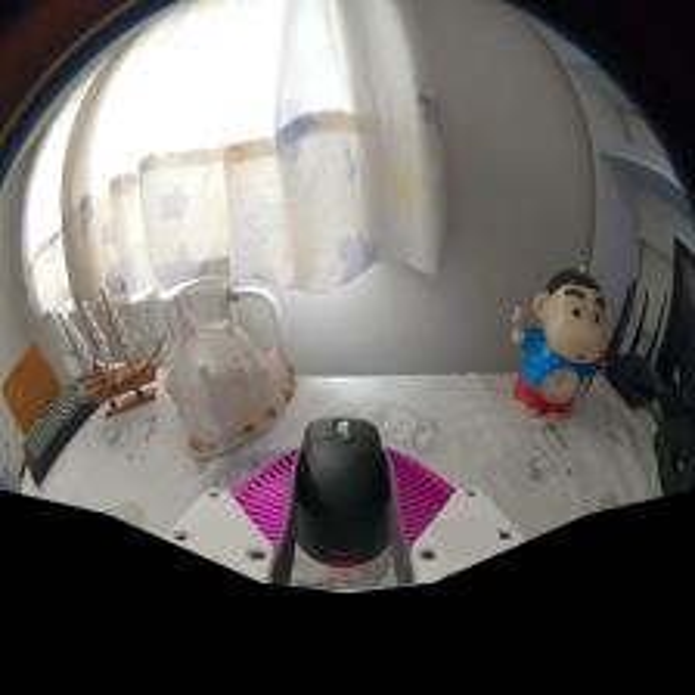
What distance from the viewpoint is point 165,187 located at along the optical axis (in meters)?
0.426

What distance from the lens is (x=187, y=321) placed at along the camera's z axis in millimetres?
295

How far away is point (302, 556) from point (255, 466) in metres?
0.130

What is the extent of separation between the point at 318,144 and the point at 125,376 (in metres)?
0.498

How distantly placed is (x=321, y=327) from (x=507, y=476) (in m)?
0.565

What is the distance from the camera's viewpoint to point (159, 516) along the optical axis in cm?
21.5

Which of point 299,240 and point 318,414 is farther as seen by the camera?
point 299,240

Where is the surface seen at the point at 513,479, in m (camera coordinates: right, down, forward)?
(0.206, 0.165, 0.259)

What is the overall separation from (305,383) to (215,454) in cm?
18.9

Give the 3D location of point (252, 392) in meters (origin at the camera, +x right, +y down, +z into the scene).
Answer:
(-0.124, 0.060, 0.337)

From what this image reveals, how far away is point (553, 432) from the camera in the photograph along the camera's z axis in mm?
302

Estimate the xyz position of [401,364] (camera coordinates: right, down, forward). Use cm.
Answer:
(14.9, 5.0, 74.1)

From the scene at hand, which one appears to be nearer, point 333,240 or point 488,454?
point 488,454

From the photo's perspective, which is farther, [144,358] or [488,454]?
[144,358]

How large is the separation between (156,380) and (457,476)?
0.542 meters

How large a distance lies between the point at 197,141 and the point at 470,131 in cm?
62.0

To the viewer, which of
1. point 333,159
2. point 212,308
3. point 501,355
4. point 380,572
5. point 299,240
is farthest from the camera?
point 501,355

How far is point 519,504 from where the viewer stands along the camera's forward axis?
228 mm

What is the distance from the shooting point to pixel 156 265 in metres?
0.495

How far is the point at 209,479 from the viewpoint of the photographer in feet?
0.905

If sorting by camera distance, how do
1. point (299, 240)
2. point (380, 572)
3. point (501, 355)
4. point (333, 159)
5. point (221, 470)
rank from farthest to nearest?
point (501, 355) > point (299, 240) > point (333, 159) > point (221, 470) > point (380, 572)

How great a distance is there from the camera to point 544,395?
1.039 feet

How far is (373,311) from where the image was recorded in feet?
2.207
